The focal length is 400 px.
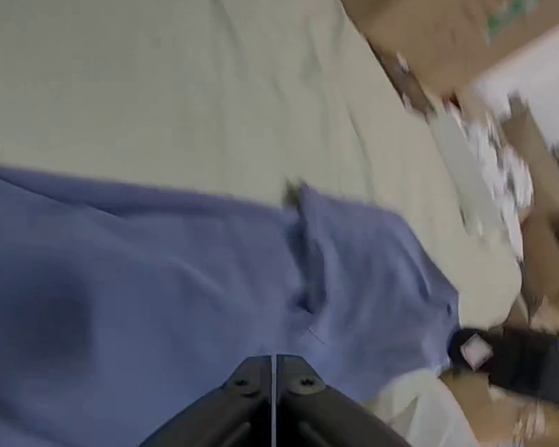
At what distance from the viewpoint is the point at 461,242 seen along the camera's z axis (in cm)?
65.4

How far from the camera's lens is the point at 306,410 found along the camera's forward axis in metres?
0.08

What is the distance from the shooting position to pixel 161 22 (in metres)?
0.30

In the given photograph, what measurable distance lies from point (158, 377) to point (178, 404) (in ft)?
0.06

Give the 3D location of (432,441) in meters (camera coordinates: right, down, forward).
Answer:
(0.152, 0.220, 0.345)

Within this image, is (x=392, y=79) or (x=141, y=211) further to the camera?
(x=392, y=79)

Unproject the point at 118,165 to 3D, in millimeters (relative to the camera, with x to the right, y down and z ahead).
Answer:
(-95, -33, 221)

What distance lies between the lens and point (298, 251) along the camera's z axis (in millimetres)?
296

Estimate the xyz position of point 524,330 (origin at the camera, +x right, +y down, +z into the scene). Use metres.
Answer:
(0.187, 0.085, 0.263)

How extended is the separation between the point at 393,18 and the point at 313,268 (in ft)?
2.15

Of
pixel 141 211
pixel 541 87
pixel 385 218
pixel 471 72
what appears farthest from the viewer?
pixel 541 87

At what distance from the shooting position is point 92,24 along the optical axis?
242mm

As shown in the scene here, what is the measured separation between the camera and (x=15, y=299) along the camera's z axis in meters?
0.15

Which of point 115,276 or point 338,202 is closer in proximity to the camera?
point 115,276

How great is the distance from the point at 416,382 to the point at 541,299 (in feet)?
4.18

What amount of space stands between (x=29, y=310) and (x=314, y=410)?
136mm

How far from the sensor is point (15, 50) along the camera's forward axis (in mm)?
190

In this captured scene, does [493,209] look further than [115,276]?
Yes

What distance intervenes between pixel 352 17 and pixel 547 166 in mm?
1268

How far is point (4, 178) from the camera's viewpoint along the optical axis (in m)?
0.16

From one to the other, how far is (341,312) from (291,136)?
0.17 m

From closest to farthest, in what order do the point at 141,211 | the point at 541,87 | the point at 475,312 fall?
the point at 141,211
the point at 475,312
the point at 541,87

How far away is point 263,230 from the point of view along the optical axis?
11.05 inches
